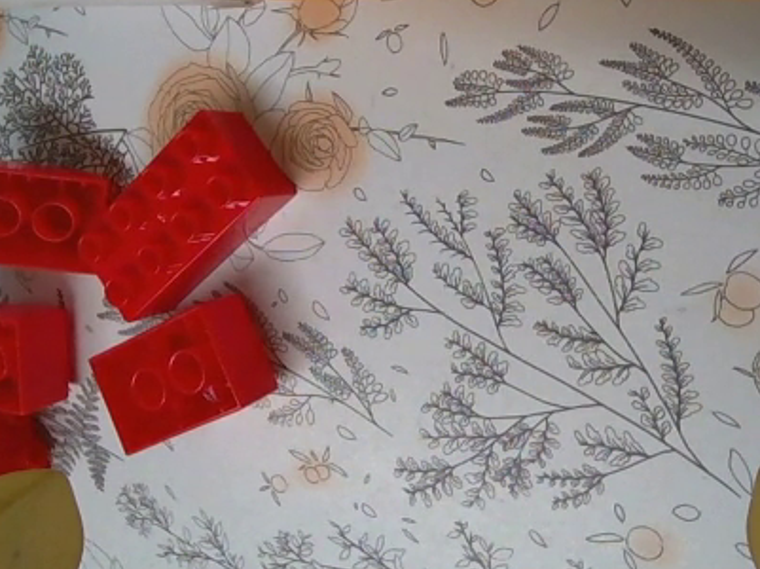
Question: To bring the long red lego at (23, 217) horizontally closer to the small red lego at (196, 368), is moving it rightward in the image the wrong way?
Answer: no

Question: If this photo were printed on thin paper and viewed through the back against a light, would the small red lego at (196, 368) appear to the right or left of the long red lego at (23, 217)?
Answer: left

